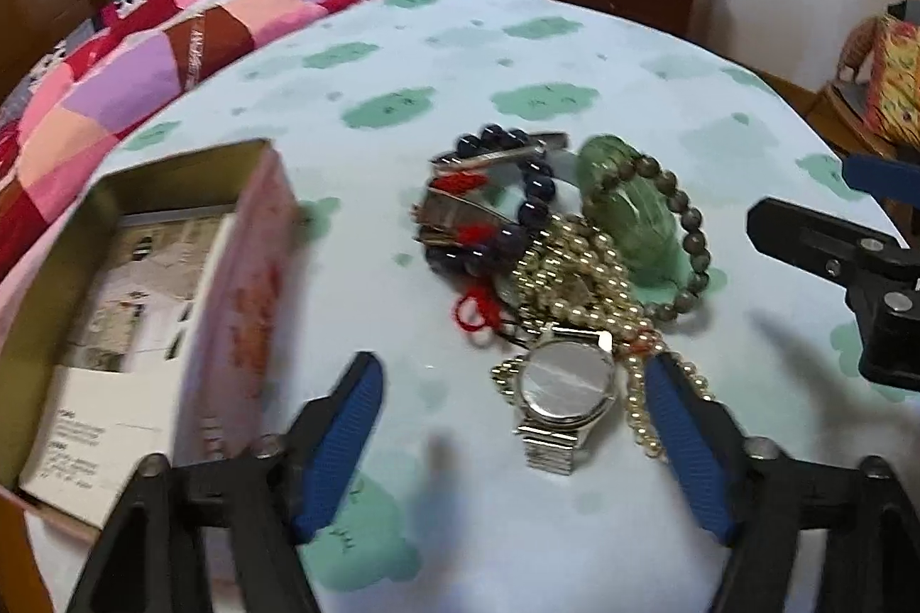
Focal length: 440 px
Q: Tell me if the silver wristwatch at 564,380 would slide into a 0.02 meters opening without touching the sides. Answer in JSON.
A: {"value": false}
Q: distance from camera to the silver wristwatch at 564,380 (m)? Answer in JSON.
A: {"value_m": 0.136}
